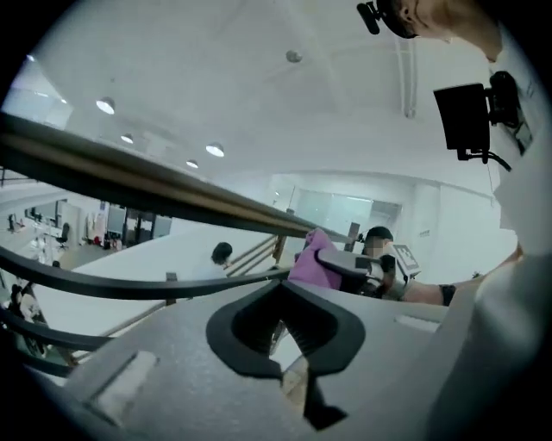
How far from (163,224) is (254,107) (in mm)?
6813

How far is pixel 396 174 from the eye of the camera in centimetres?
151.1

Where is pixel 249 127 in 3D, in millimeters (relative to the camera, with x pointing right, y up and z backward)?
(-849, 2717, -3433)

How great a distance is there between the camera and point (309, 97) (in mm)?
2080

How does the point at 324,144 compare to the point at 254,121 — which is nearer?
the point at 324,144

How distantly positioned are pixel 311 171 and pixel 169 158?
6485 millimetres

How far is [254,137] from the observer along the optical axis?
3.88m

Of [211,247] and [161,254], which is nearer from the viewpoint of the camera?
[161,254]

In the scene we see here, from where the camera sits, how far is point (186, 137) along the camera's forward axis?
4.13 metres

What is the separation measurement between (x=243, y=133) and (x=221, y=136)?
3.133ft

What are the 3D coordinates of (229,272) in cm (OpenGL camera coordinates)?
(-80.4, -92.1, -202.0)

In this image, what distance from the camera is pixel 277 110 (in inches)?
104.59

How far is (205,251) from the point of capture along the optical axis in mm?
1691

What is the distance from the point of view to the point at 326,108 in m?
2.22

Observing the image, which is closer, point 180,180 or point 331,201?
point 180,180

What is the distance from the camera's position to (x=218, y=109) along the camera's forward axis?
2.80 m

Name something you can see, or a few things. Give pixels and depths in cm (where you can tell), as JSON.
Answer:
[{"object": "cloth", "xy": [310, 263]}, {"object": "handrail", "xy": [173, 194], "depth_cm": 16.1}]

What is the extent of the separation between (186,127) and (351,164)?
5.33 metres
